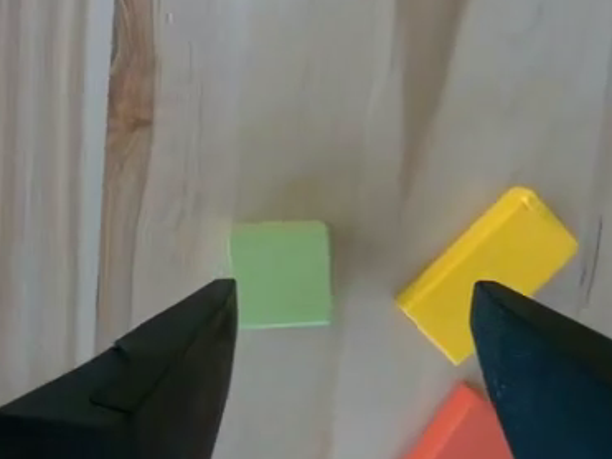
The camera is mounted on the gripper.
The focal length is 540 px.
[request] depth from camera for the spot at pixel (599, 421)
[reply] About 7 centimeters.
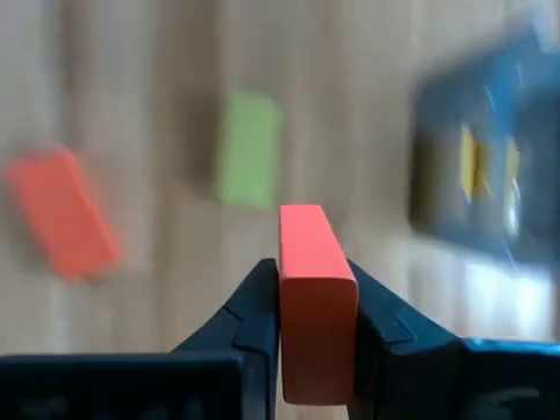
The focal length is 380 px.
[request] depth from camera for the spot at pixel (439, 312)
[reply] About 30 centimeters.
